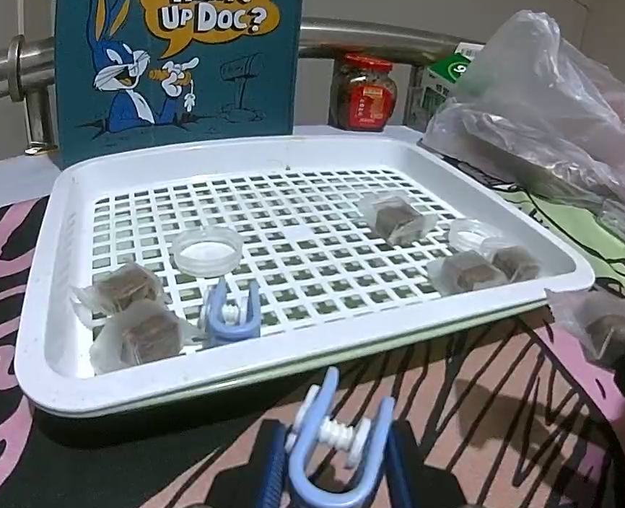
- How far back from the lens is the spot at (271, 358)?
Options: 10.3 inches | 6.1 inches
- 6.1 inches
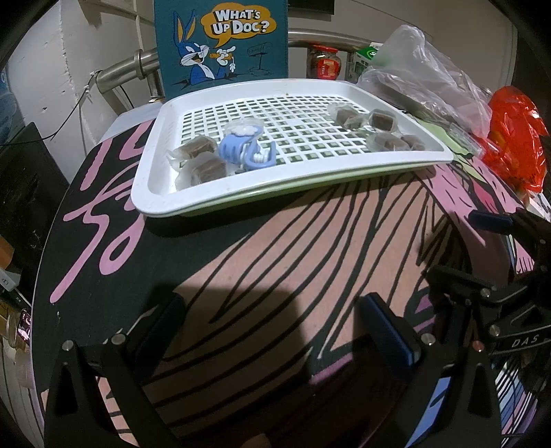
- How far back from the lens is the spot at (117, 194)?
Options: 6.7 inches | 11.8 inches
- 6.7 inches
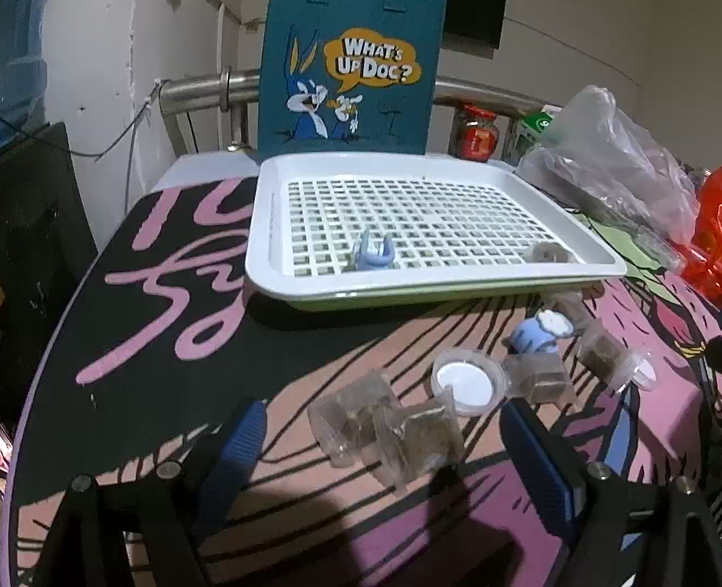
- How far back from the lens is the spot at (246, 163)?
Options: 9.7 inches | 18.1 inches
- 18.1 inches
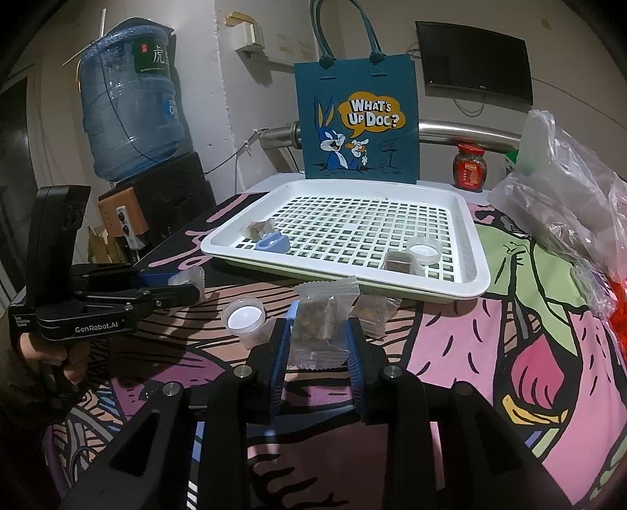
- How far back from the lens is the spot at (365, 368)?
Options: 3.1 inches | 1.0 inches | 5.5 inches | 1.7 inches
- 3.1 inches
